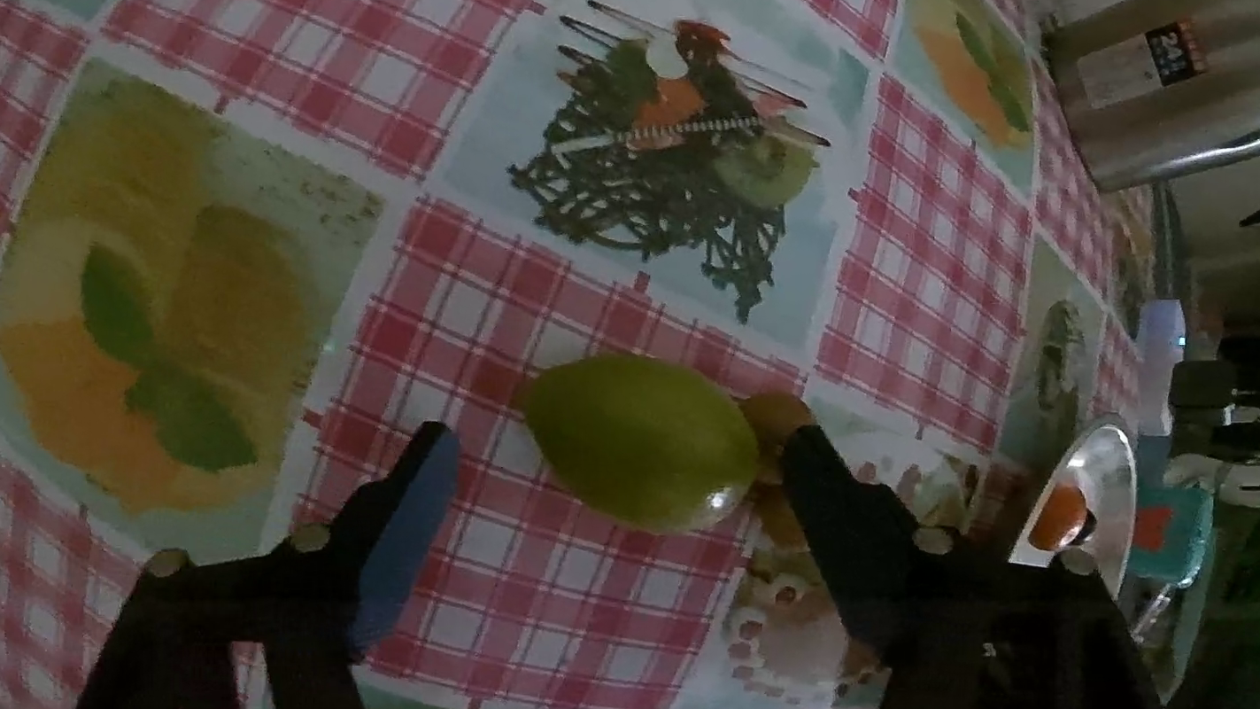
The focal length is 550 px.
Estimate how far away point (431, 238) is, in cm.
12.4
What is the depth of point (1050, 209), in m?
0.222
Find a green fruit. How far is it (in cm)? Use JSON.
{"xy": [639, 436], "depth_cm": 10.6}
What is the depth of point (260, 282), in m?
0.109
